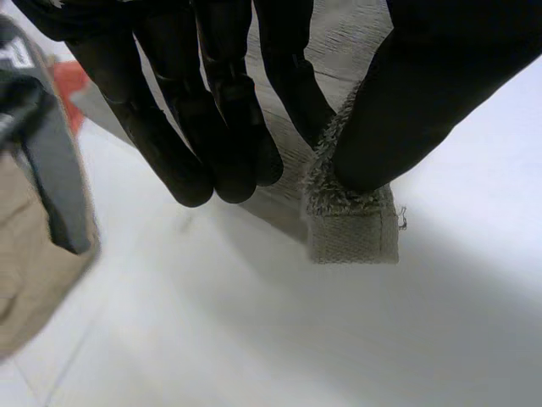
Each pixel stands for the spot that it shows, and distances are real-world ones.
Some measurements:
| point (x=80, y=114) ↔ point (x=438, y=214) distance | 333 millimeters |
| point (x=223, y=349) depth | 202 millimeters |
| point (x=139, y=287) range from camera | 236 millimeters |
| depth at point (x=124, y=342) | 229 millimeters |
